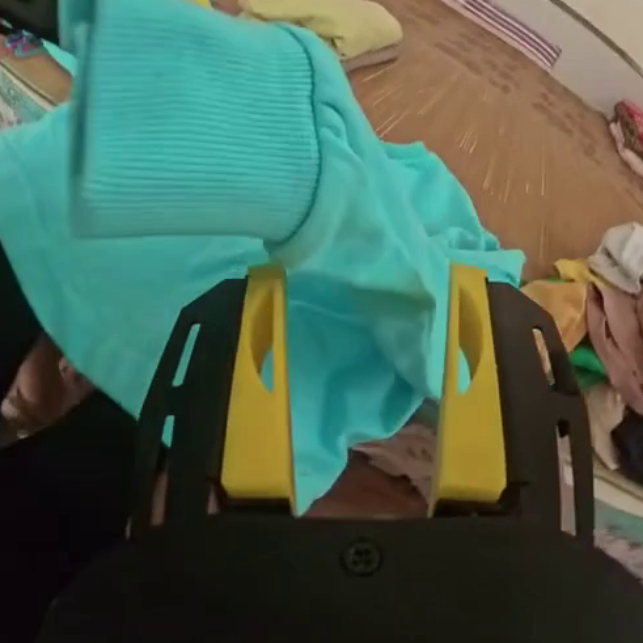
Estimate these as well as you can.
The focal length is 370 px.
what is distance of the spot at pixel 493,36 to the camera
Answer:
50.2 inches
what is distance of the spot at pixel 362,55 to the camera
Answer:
22.6 inches
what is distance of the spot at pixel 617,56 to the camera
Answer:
43.3 inches
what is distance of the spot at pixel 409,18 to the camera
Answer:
36.9 inches
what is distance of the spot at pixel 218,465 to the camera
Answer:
2.7 inches
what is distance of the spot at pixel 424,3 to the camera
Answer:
45.2 inches
